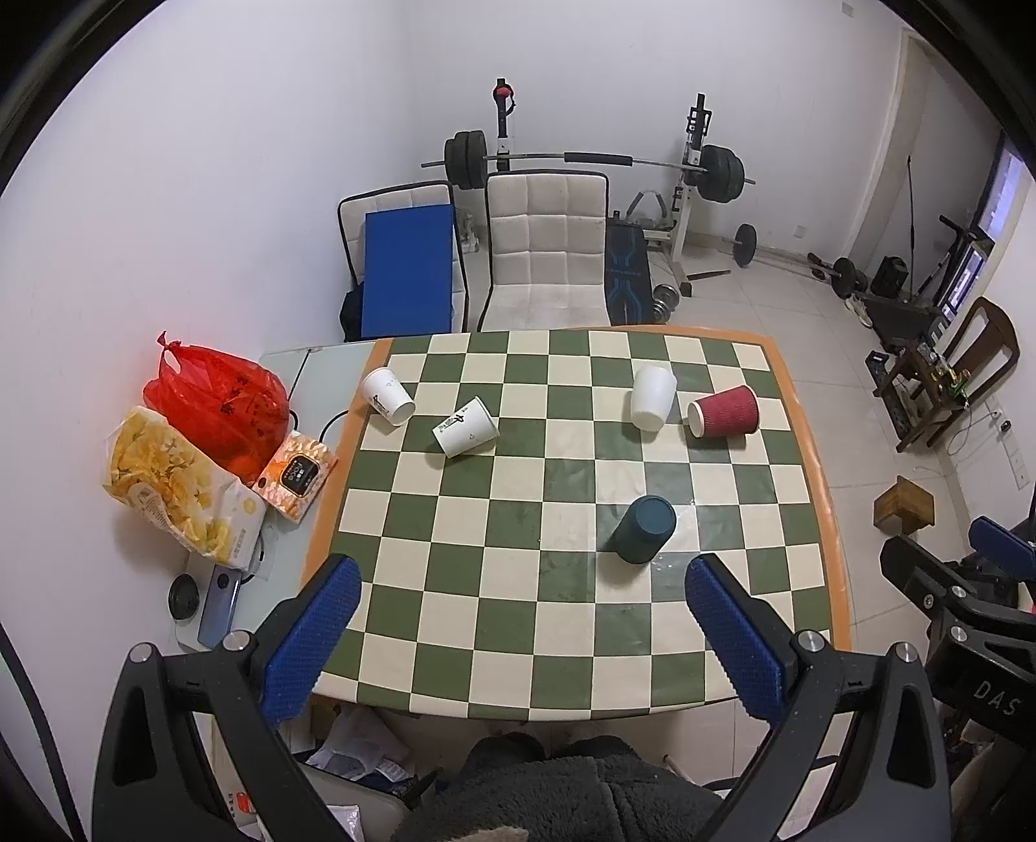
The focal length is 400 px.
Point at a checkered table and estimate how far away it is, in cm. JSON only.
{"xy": [518, 621], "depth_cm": 49.2}
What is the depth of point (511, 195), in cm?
109.8
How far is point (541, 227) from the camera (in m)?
1.183
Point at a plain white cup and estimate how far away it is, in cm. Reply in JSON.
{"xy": [651, 397], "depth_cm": 60.3}
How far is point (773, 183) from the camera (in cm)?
176.5
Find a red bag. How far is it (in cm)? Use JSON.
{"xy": [217, 404], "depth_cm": 51.9}
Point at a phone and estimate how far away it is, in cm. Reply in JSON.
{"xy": [217, 611], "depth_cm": 47.9}
